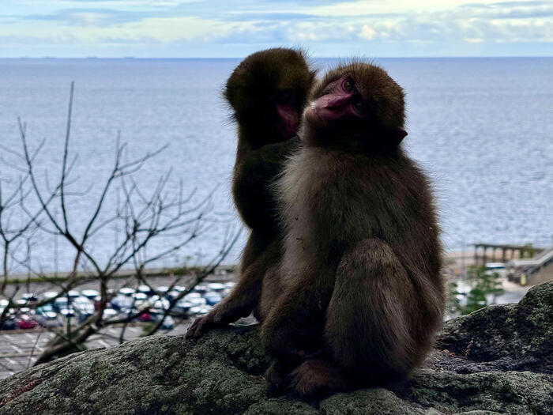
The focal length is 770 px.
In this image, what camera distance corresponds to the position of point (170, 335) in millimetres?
4102

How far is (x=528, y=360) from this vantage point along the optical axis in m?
3.92

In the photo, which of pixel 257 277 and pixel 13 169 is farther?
pixel 13 169

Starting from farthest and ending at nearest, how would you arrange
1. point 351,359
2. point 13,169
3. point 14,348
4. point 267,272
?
1. point 13,169
2. point 14,348
3. point 267,272
4. point 351,359

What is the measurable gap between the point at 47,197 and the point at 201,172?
1476 centimetres

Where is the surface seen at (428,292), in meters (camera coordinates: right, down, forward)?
(0.68, 0.38, 3.45)

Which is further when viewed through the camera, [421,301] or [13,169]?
[13,169]

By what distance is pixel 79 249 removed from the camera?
8758 mm

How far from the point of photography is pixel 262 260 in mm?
3945

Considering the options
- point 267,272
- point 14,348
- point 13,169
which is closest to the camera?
point 267,272

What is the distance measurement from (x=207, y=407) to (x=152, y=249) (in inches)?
1422

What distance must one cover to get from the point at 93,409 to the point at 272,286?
1.05m

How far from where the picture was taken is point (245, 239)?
4.39m

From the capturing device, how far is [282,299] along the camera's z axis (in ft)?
11.1

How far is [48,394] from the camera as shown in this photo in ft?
12.8

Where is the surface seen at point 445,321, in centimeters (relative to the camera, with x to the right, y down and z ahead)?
(103, 69, 465)

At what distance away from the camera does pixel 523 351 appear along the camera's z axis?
4004 millimetres

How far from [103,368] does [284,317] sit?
1141 mm

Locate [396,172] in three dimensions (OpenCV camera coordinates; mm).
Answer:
(545, -158, 3492)

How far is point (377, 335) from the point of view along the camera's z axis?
319 cm

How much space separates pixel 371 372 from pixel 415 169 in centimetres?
97

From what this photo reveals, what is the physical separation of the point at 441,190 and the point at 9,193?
50560 millimetres

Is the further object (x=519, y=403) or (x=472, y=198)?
(x=472, y=198)
